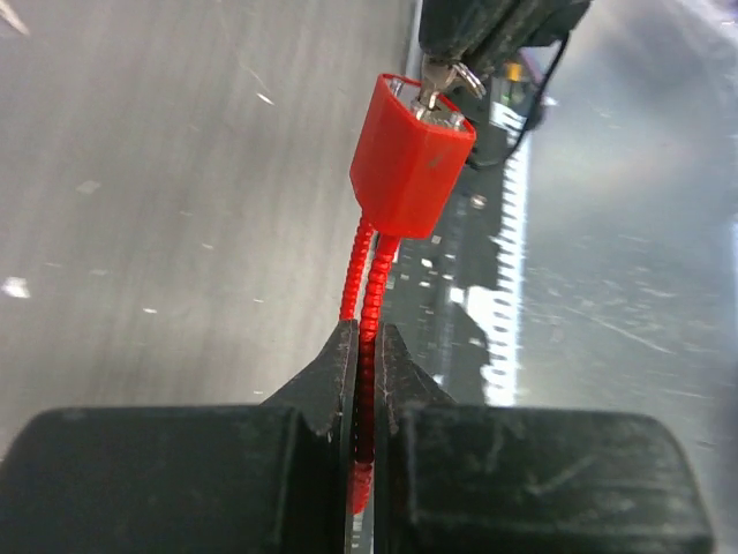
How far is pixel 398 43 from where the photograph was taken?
36.6cm

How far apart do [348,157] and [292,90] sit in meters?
0.060

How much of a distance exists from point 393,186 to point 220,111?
231 millimetres

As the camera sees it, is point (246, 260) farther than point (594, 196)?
No

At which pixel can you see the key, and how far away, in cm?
(437, 83), 10.2 cm

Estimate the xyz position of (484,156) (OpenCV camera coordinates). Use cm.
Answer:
(9.7, -10.3, 37.7)

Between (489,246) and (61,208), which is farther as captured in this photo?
(489,246)

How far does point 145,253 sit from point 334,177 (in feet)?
0.439

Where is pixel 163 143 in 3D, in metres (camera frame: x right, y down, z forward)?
(-0.125, -0.082, 0.272)

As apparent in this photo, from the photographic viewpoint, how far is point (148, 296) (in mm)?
254

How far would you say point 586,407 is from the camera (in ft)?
1.244

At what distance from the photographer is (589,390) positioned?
15.15 inches

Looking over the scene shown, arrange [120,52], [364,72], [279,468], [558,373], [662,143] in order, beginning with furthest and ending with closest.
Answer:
[662,143], [558,373], [364,72], [120,52], [279,468]

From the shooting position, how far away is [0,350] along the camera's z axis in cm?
22.0

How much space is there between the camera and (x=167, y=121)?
0.275 meters

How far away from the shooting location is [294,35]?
1.068ft

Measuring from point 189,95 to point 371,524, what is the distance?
0.295 metres

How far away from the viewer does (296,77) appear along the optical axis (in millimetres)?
320
